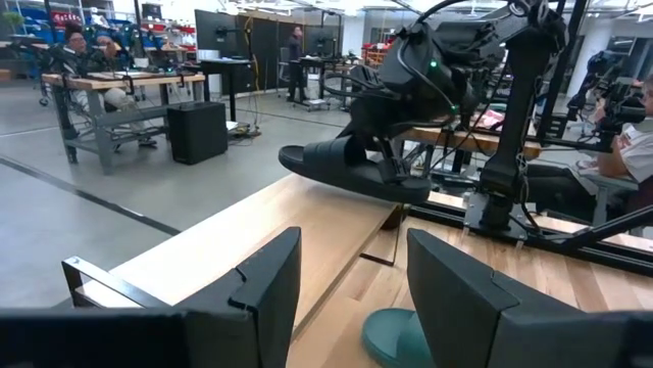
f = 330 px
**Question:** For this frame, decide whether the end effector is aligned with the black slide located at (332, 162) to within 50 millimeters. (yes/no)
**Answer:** no

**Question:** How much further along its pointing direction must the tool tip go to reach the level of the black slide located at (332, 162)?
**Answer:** roughly 38 centimeters

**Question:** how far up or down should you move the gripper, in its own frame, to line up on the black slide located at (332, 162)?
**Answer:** down: 8 centimeters

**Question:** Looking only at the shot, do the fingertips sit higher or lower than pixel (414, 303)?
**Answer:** higher

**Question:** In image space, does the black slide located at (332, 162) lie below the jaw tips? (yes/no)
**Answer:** no

